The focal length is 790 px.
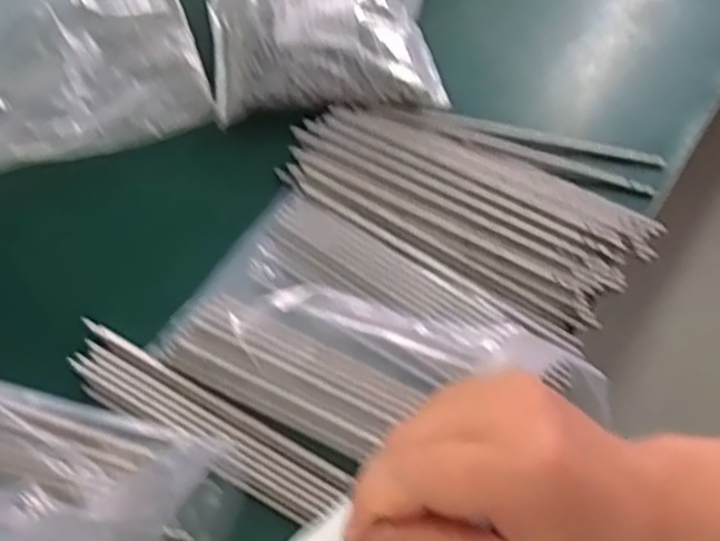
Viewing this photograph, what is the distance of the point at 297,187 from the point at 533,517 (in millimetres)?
436

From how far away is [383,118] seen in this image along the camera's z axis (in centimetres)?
68.5

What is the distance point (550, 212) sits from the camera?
0.656m

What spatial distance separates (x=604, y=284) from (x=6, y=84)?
520 millimetres

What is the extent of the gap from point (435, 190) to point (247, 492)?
0.930ft

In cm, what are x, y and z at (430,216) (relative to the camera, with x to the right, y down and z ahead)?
(5.4, -4.1, 64.6)

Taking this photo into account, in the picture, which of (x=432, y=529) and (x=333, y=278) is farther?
(x=333, y=278)

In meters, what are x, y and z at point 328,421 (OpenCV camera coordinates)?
(-0.023, 0.109, 0.565)

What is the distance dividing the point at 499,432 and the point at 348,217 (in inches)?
15.88

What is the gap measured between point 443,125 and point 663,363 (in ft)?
4.540

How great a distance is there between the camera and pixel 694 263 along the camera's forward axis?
5.915 ft

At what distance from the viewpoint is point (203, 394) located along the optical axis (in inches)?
22.42

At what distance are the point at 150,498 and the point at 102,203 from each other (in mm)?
267

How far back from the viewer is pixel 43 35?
0.697 meters

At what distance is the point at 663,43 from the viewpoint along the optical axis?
2.526 feet

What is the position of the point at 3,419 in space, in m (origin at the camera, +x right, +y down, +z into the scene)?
(-0.247, 0.103, 0.526)

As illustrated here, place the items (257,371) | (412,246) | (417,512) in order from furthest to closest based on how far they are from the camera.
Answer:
(412,246), (257,371), (417,512)

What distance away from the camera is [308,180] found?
0.651 metres

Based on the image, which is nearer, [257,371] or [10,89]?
[257,371]

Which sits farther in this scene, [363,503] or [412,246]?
[412,246]

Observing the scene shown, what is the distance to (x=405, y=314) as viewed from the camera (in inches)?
23.97

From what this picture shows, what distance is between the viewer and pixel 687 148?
70.2cm

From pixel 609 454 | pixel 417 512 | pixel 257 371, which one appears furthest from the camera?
pixel 257 371
